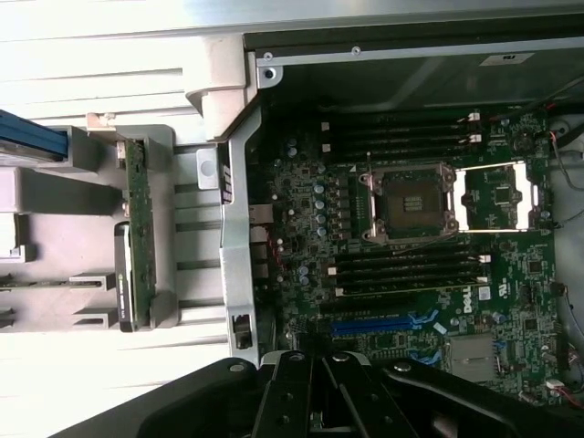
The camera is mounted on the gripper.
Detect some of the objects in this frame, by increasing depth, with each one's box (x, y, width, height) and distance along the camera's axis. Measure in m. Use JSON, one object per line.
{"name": "blue computer component", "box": [0, 110, 68, 49], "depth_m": 0.270}
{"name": "green computer motherboard", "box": [247, 107, 319, 297], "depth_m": 0.354}
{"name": "blue computer component", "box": [331, 310, 108, 26], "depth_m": 0.355}
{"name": "blue computer component", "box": [410, 349, 32, 17], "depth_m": 0.355}

